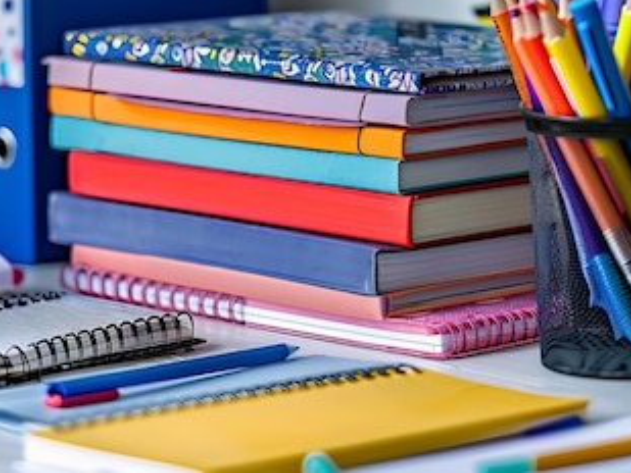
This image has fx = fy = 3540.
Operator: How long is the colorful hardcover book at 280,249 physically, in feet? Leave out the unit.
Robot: 0.7
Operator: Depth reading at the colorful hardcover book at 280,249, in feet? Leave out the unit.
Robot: 5.5
